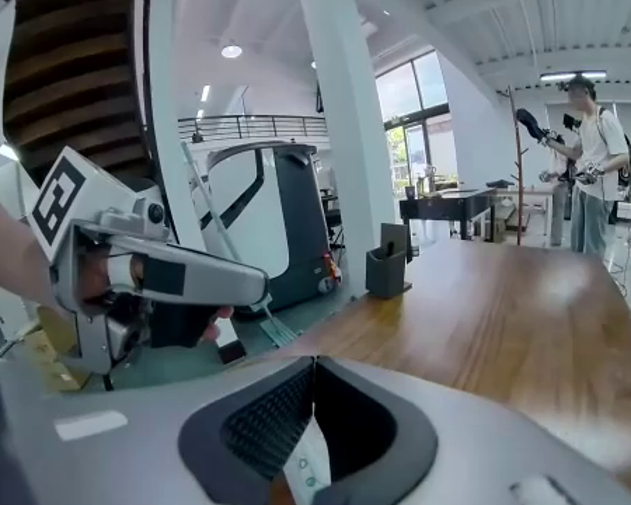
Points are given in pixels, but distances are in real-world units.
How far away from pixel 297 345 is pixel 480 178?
5724 mm

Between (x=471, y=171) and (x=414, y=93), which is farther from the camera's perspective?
(x=414, y=93)

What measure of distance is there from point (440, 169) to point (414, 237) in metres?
4.829

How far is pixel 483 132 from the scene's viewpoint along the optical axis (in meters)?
3.697

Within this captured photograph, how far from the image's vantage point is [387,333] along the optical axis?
1.172 ft

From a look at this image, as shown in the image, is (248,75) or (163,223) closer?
(163,223)

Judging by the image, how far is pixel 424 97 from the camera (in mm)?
4636

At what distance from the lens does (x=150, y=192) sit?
1.193 meters

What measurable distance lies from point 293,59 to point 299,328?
7.435 m

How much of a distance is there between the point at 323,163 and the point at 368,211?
689.6cm

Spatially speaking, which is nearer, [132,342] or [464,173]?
[132,342]

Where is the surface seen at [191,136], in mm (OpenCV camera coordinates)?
(-3419, -3196, 4935)

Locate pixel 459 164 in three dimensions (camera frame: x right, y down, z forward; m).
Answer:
(3.532, -2.162, 4.416)

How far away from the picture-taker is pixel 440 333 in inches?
12.68

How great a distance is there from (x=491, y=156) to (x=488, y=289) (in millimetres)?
5383

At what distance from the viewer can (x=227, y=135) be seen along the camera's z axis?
5.610 meters

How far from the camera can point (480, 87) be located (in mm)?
2606

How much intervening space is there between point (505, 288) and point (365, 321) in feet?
1.113

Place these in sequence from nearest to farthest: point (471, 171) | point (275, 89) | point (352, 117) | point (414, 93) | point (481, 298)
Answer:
point (481, 298), point (352, 117), point (471, 171), point (414, 93), point (275, 89)

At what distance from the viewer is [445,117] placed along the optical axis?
4.448 metres

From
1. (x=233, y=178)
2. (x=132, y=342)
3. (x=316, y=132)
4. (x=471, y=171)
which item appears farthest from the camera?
(x=316, y=132)

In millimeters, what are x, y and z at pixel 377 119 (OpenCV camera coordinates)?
(317, -676, 954)

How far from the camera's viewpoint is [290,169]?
1206 mm
